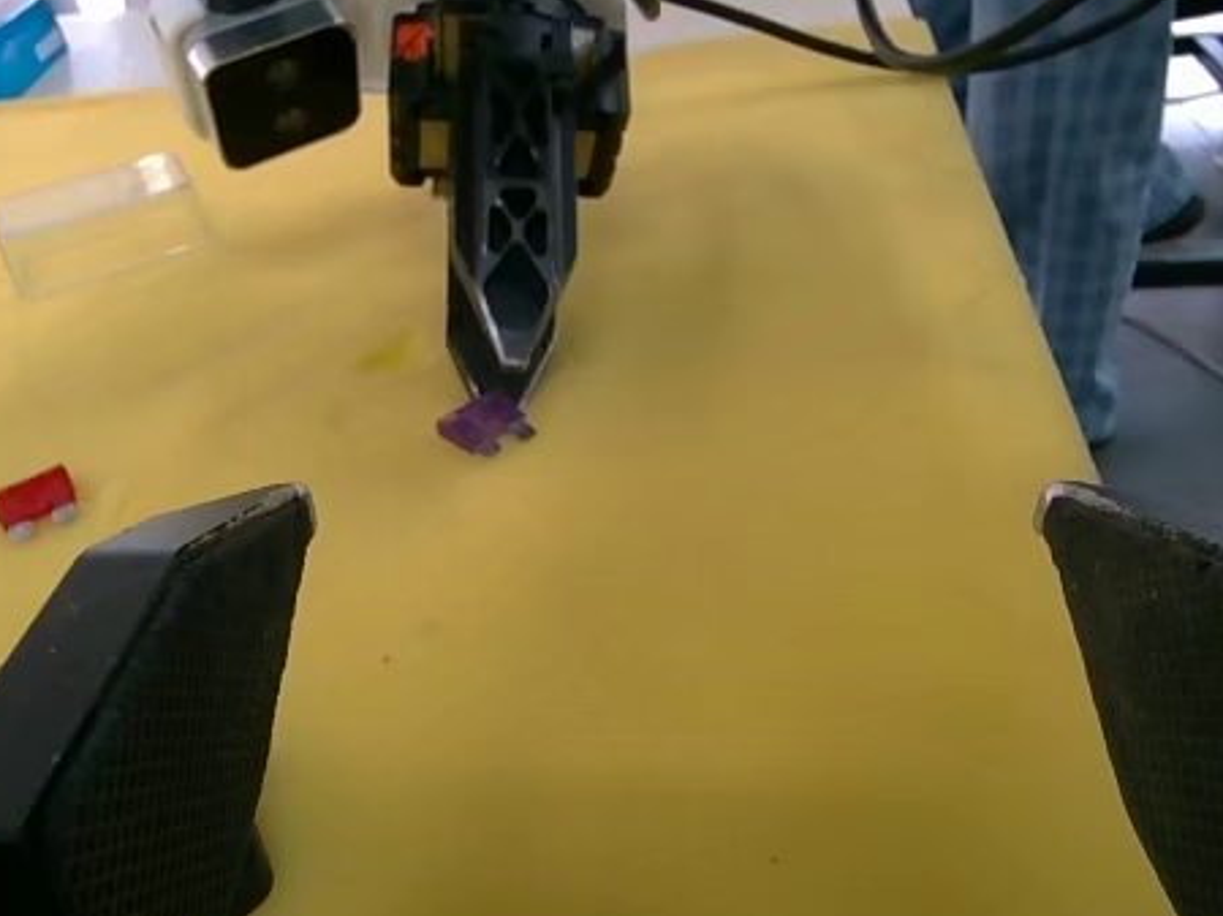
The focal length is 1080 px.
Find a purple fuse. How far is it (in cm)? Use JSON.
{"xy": [485, 419], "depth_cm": 26.0}
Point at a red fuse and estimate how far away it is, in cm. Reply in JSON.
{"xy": [44, 496], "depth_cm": 25.7}
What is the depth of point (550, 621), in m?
0.21
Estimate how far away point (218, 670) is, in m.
0.08
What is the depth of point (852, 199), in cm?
33.5
